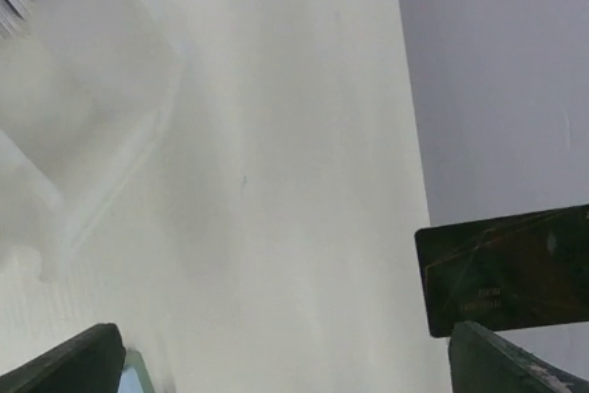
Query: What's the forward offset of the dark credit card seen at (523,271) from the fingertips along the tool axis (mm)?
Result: 42 millimeters
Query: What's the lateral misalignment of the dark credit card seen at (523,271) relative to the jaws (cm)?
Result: 8 centimeters right
